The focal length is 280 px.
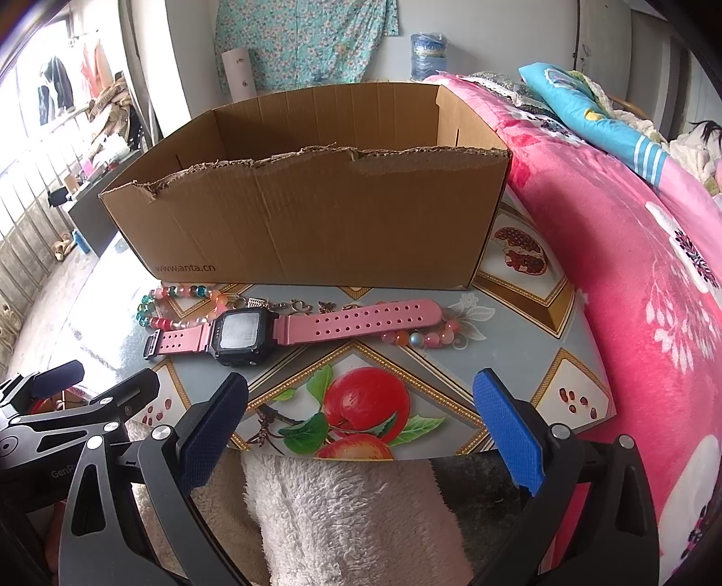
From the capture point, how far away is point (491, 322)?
0.590ft

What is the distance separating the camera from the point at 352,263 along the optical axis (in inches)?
7.35

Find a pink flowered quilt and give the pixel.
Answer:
(632,271)

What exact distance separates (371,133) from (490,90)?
0.53 m

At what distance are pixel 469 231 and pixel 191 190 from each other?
0.567 feet

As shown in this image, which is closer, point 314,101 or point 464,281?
point 464,281

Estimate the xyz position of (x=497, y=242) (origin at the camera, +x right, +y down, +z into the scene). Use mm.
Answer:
(125, -50, 222)

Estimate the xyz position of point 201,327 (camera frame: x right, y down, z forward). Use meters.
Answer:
(-0.116, 0.022, 0.182)

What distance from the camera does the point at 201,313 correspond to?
0.20 metres

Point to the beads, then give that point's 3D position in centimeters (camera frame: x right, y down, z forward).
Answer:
[181,307], at (-15.6, 0.8, 20.8)

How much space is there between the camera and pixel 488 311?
0.18m

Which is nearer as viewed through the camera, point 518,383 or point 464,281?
point 518,383

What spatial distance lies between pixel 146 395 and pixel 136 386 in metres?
0.01

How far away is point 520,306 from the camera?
183 millimetres

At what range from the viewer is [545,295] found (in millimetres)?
186

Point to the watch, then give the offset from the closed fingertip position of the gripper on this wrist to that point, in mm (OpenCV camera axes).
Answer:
(293, 327), offset (-43, -17, 50)

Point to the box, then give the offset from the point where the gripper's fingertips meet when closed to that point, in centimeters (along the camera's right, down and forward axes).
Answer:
(316, 217), offset (-2.5, -8.3, 2.5)

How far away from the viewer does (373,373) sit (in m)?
0.17

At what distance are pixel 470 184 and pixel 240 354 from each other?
168mm

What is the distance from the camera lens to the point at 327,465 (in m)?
0.13

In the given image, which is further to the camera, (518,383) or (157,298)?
(157,298)
